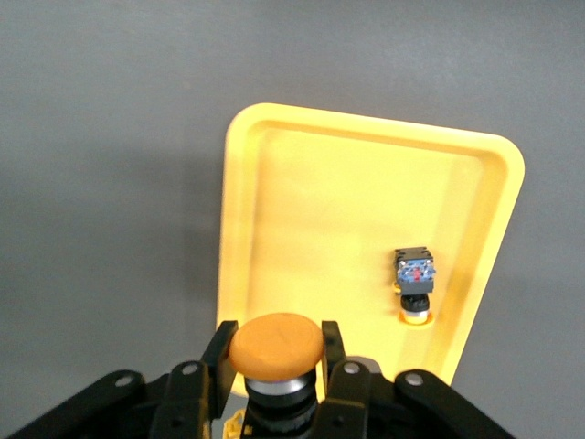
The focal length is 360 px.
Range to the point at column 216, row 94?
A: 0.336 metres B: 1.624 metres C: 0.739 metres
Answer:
A
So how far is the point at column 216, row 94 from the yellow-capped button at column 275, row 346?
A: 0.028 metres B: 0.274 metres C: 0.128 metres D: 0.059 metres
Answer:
B
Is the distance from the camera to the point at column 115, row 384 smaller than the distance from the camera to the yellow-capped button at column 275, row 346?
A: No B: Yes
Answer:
B
